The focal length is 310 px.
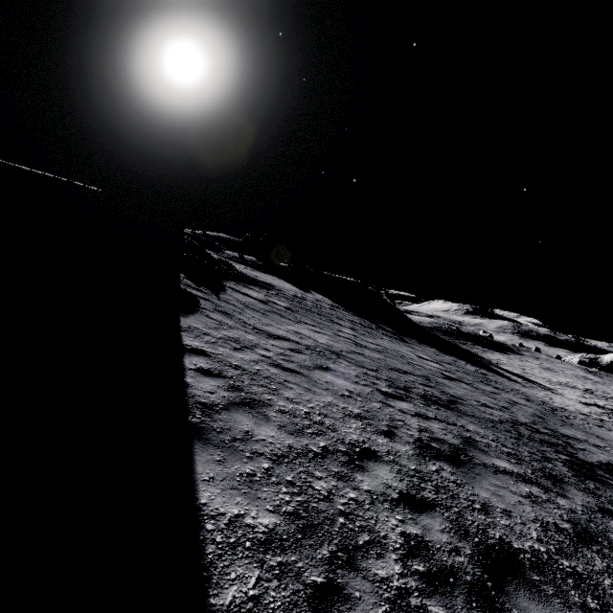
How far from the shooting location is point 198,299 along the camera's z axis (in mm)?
10812

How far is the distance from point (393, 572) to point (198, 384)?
388 centimetres

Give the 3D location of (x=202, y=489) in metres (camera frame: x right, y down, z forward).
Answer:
(-1.12, 1.98, 3.31)

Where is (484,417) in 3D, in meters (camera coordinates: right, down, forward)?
(6.21, 3.87, 10.72)

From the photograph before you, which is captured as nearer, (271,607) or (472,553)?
(271,607)

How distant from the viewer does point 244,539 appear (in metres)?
2.94

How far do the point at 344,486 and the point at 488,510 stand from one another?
2729 mm

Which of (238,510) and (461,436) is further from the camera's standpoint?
(461,436)

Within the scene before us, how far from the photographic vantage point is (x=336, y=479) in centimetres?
436

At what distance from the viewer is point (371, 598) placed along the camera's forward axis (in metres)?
2.85

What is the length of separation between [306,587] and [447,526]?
8.46 feet

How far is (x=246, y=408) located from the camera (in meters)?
5.30

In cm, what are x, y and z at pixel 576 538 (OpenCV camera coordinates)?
(460, 396, 523)

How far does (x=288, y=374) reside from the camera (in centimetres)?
765

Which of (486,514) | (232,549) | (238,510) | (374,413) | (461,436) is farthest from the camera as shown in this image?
(461,436)

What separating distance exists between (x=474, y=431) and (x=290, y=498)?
7263mm

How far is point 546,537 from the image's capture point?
4918 millimetres

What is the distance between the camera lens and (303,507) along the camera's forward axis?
3617 mm

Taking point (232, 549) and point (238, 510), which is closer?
point (232, 549)

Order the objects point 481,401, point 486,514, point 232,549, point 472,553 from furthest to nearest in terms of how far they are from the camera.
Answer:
point 481,401, point 486,514, point 472,553, point 232,549

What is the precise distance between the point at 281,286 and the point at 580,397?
29.6 meters

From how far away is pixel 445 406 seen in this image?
33.4ft

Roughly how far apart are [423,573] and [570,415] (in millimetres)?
21385
